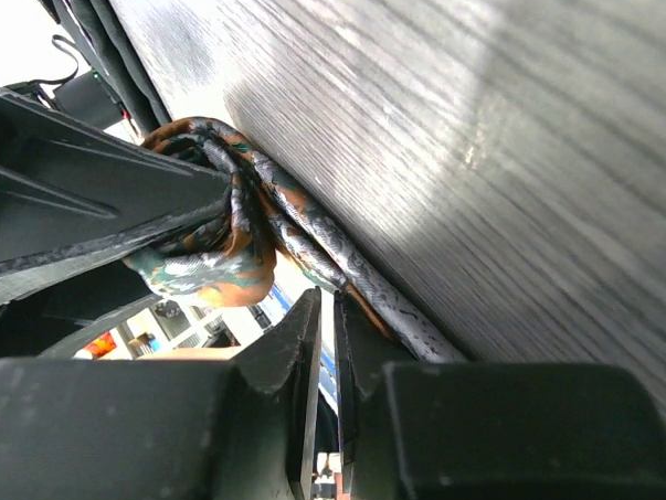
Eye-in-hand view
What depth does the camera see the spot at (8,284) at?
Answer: 11.8 cm
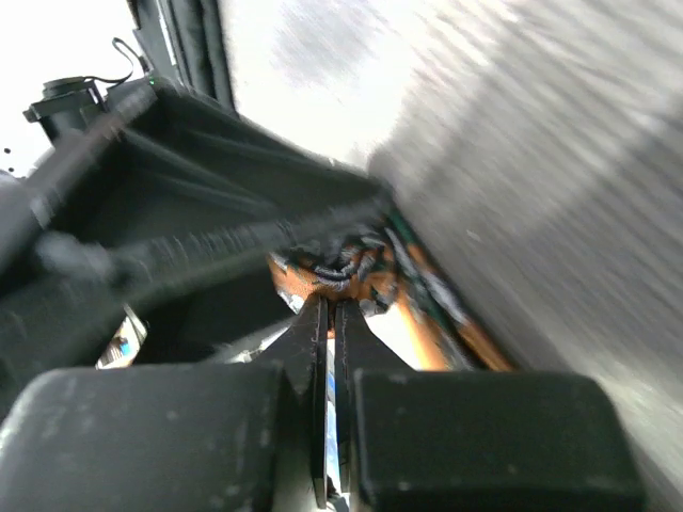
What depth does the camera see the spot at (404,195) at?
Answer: 13.2 cm
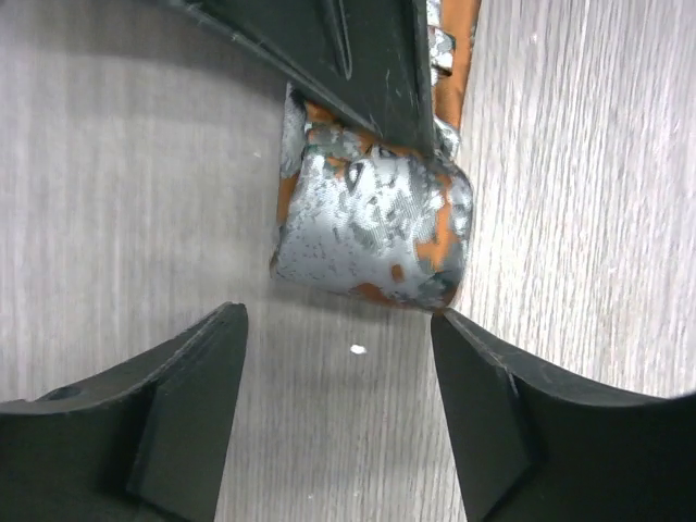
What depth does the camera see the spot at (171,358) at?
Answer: 9.4 cm
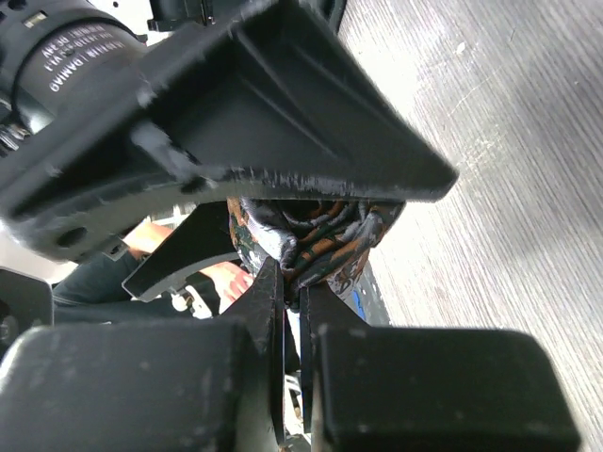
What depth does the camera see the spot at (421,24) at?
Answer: 18.9 cm
